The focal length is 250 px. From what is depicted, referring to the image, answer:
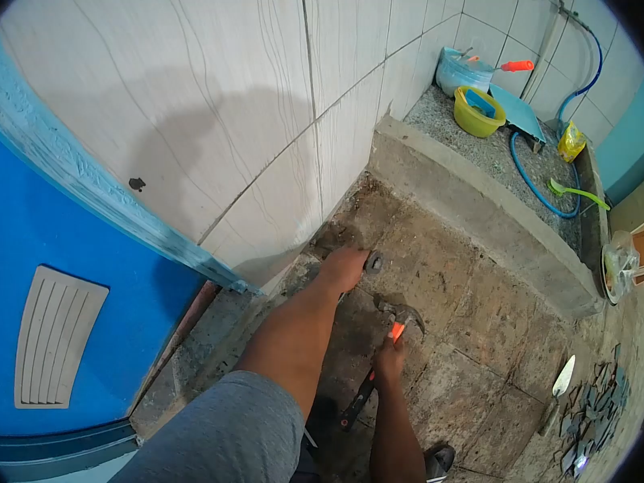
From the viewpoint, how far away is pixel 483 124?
0.67 meters

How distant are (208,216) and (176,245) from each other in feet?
0.30

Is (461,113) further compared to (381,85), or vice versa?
(461,113)

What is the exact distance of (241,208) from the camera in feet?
0.97

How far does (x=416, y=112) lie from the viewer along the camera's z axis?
32.37 inches

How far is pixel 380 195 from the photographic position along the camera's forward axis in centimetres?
75.9

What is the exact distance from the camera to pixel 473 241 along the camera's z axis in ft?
2.20

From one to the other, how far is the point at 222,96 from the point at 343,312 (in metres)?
0.58

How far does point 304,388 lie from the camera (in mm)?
211

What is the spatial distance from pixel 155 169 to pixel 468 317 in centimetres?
76.5

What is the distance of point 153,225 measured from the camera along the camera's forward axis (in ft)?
0.78

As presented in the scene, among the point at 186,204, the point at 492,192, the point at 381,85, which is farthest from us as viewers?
the point at 492,192

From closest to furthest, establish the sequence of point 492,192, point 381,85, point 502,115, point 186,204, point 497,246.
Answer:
1. point 186,204
2. point 381,85
3. point 492,192
4. point 497,246
5. point 502,115

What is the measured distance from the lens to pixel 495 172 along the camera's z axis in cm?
69.4

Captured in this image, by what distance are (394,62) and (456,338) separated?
0.72 meters

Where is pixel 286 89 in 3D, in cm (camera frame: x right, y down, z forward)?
(-3.7, -16.7, 23.3)

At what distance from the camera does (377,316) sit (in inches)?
24.55

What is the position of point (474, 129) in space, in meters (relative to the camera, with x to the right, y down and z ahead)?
(0.562, -0.407, 0.718)

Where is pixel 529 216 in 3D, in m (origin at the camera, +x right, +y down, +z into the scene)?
(0.539, -0.066, 0.472)

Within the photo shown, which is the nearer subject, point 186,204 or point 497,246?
point 186,204

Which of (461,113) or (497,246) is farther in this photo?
(461,113)

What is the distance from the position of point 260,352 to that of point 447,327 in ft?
1.87

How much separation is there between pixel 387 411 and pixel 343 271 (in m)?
0.30
